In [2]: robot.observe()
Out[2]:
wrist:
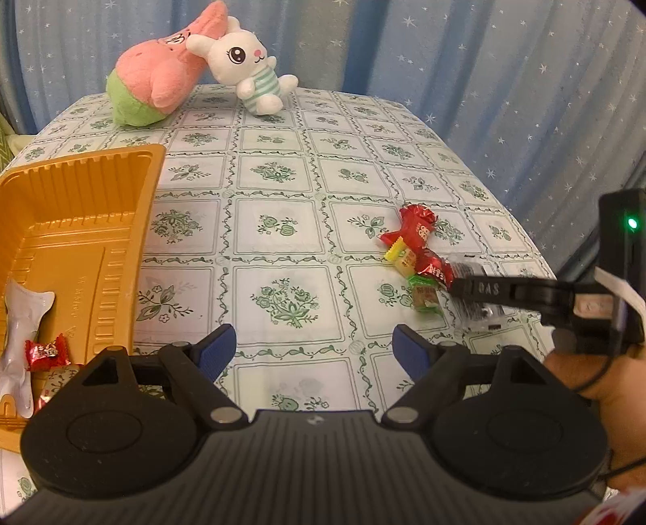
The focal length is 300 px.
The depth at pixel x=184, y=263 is 24 cm.
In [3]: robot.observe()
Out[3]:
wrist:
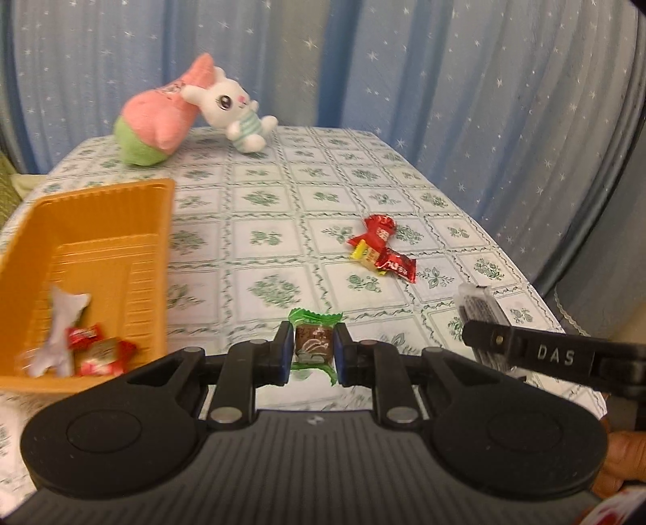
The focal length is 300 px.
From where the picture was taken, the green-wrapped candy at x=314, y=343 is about 13 cm away.
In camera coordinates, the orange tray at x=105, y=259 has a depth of 30 cm.
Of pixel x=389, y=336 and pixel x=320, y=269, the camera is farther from pixel x=320, y=269.
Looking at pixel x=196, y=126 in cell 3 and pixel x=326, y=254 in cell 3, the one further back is pixel x=196, y=126 in cell 3.
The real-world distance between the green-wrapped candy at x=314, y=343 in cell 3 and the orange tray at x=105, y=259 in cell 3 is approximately 31 cm.
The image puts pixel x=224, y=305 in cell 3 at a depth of 29 cm.
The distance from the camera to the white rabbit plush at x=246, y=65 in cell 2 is 38 cm.
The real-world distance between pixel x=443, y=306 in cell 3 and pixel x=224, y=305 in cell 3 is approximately 24 cm.
